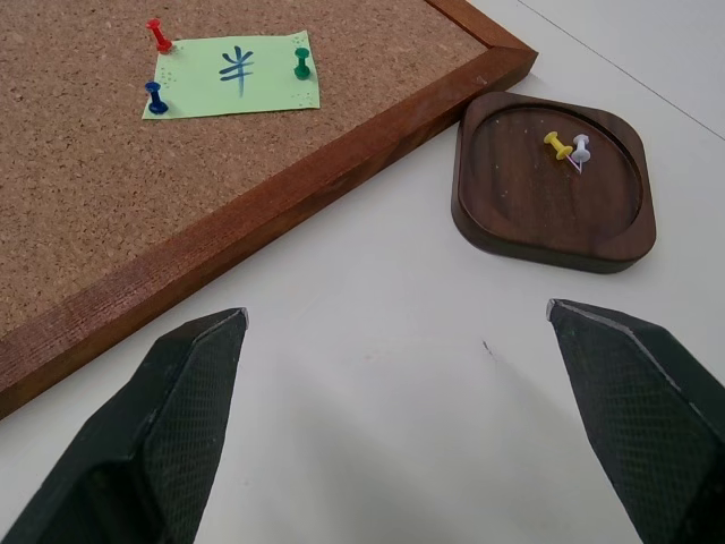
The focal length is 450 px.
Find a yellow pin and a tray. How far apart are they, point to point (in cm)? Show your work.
Yellow pin: at (556, 144), depth ≈ 20.6 cm
Tray: at (510, 228), depth ≈ 18.8 cm
Difference across the image ≈ 5.0 cm
Depth difference = 20.6 - 18.8 = 1.8 cm
Straight-line distance = √(difference across the image² + depth difference²) = √(5.0² + 1.8²) = 5.3 cm
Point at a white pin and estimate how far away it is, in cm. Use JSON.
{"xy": [582, 146], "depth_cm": 20.6}
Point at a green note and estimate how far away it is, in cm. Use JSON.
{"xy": [232, 75], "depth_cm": 21.2}
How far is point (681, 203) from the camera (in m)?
0.214
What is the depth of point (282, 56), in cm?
22.0
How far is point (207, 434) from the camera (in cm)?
7.7
